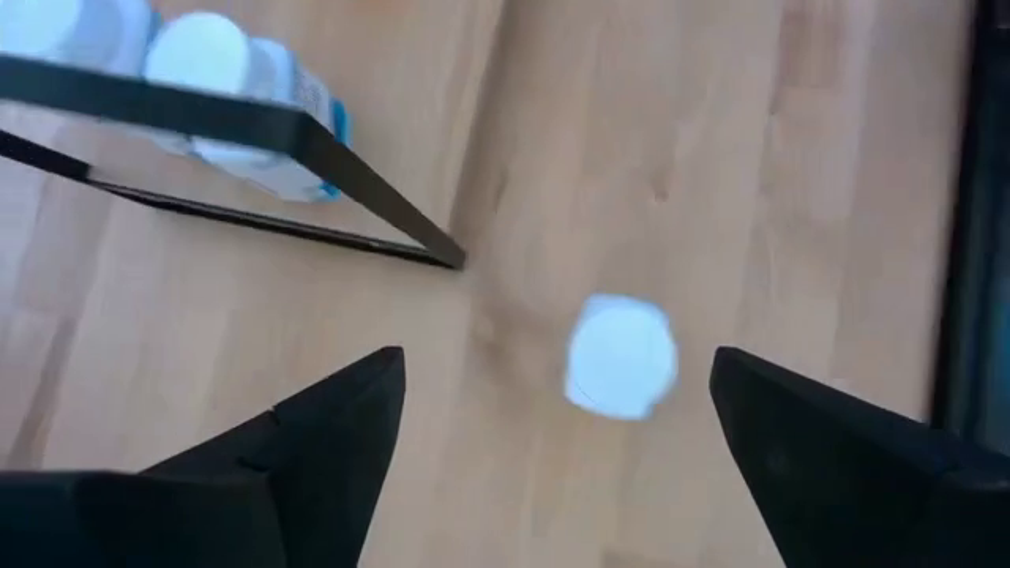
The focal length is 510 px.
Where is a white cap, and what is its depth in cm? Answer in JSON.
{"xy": [622, 347], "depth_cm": 19.0}
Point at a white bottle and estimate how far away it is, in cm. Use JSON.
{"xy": [205, 57], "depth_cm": 17.0}
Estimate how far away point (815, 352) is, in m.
0.261
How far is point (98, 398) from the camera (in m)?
0.299
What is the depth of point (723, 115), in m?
0.280
